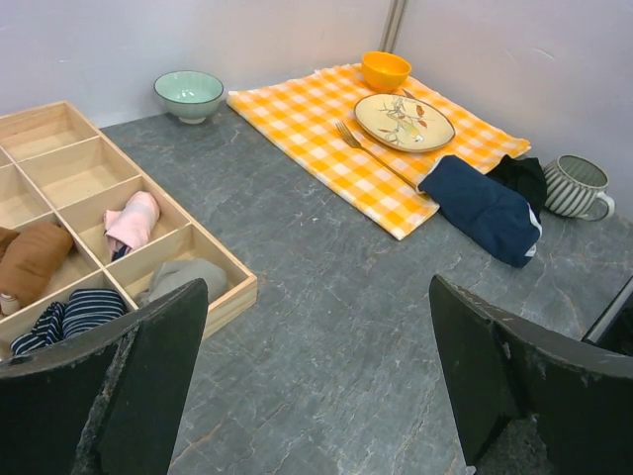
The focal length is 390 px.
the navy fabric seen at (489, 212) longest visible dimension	18.6 centimetres
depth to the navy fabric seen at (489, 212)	59.8 centimetres
